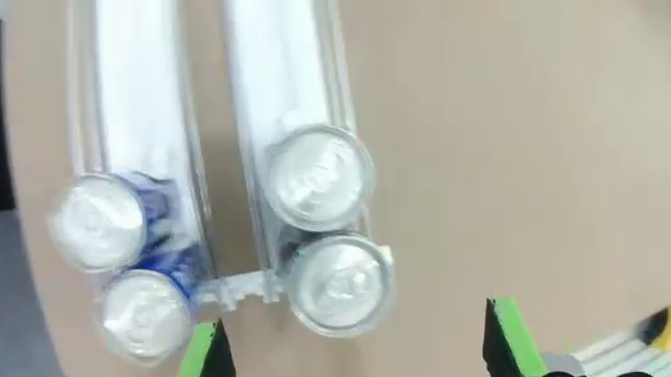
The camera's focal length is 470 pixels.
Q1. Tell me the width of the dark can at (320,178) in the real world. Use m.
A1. 0.054m.

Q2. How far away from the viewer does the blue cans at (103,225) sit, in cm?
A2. 21.7cm.

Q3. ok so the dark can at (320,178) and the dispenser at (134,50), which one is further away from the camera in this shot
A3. The dispenser.

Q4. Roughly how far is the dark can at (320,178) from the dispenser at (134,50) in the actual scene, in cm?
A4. 22.7cm.

